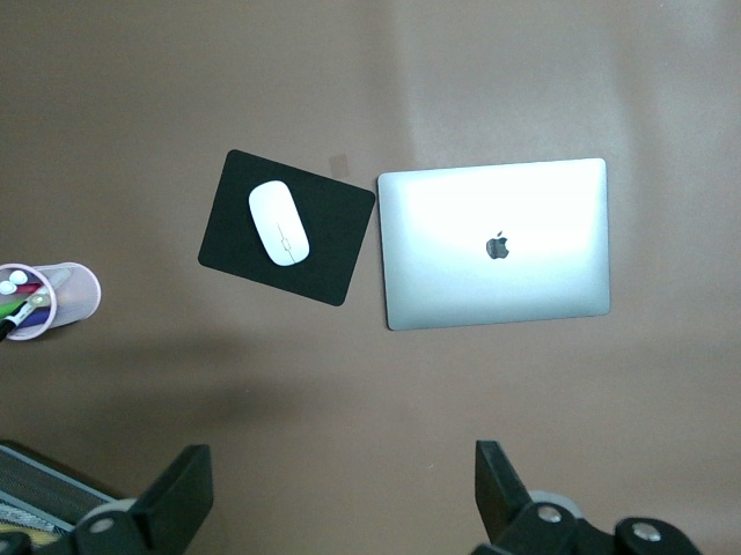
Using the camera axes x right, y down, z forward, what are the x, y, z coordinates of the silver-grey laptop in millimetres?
(152, -52, 600)
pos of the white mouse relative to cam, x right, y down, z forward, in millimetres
(-130, -93, 581)
